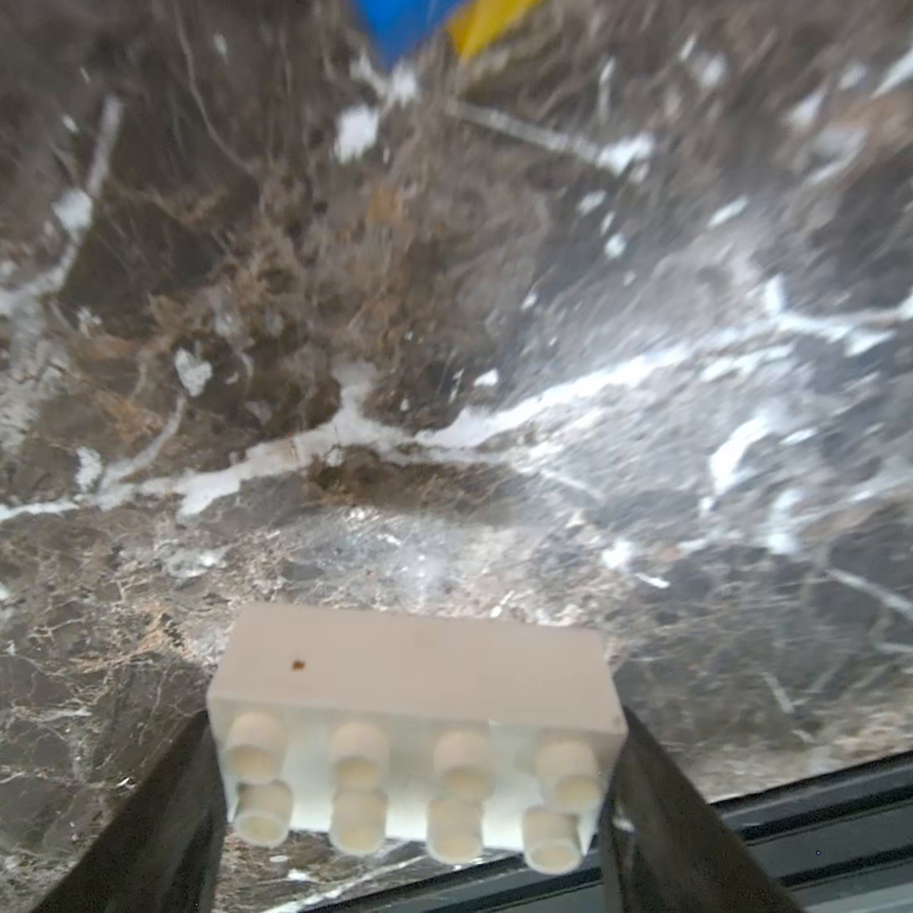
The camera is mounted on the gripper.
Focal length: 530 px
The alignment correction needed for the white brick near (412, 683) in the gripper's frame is 0.0 cm right and 1.8 cm up.
